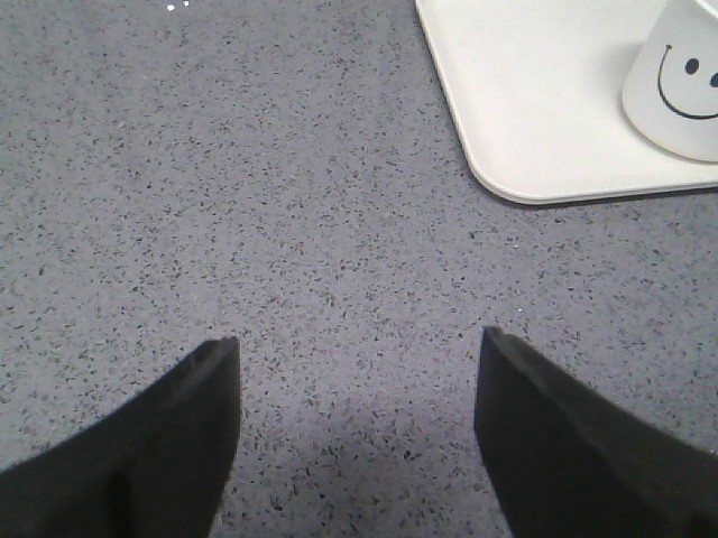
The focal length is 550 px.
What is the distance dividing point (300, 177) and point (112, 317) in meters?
0.122

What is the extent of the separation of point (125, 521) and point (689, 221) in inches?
12.72

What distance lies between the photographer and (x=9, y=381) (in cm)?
24.3

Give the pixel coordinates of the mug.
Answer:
[679, 84]

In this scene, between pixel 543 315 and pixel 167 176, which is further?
pixel 167 176

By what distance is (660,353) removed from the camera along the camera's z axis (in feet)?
0.865

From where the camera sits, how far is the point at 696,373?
0.259 m

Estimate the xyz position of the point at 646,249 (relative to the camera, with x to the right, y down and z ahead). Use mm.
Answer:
(153, 3, 297)

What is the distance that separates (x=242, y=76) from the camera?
0.359m

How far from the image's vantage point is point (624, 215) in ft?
1.014

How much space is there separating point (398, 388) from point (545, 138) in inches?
7.26

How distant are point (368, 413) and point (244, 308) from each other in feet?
0.256

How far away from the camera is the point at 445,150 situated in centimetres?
33.0

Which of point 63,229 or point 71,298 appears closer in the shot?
point 71,298

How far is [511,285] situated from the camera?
28.1 cm

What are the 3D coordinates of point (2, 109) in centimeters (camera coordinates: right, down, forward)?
(-21.4, -8.1, 33.3)

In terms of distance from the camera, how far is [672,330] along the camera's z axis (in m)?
0.271

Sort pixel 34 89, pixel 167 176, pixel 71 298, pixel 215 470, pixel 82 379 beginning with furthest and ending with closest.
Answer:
pixel 34 89, pixel 167 176, pixel 71 298, pixel 82 379, pixel 215 470
